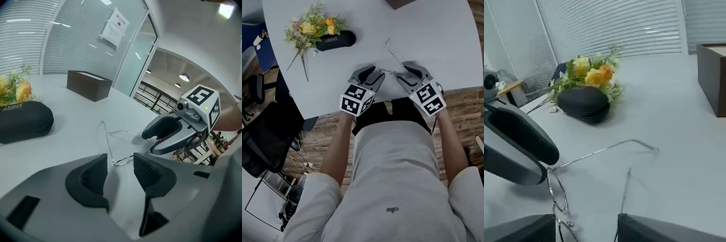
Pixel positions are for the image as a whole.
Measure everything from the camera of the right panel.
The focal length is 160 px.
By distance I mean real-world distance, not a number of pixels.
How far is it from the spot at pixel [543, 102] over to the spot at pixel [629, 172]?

43.7cm

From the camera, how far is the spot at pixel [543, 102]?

52.5cm

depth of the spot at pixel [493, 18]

171.9cm

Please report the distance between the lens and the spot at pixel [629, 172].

18.6cm

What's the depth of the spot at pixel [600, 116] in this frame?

30.1cm

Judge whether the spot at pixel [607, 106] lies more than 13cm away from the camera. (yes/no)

yes

